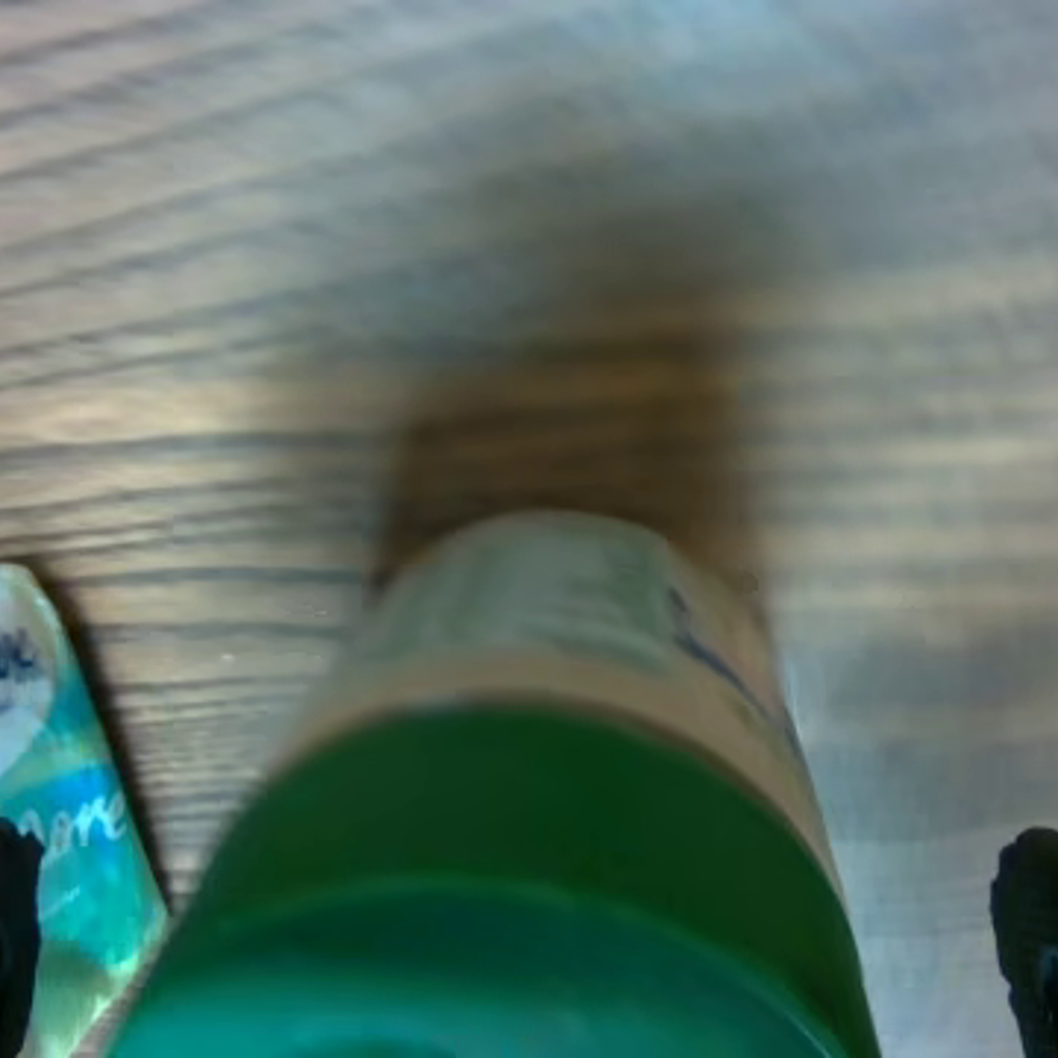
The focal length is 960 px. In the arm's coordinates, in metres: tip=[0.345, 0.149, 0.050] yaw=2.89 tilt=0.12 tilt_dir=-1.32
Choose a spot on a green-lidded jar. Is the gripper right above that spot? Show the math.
Green-lidded jar: at (521, 877)
Going straight down, the gripper lands at: (564, 629)
Error right in the image: about 0.000 m
Error up in the image: about 0.016 m, ignoring height (the point only appears below the landing spot because of the viewpoint)
Image right, in the arm's axes = (cos(yaw), sin(yaw)) = (cos(2.89), sin(2.89)) = (-0.969, 0.249)
Image up, in the arm's axes = (-sin(yaw), cos(yaw)) = (-0.249, -0.969)
Move = error right * image right + error up * image up = 0.000 * (-0.969, 0.249) + 0.016 * (-0.249, -0.969) = (-0.004, -0.016) m
New position = tip + move = (0.345, 0.149) + (-0.004, -0.016) = (0.341, 0.133) m
Length of the move = sqrt((-0.004)^2 + (-0.016)^2) = 0.016 m
Lined up (within 0.02 m)? 0.016 < 0.02, so yes
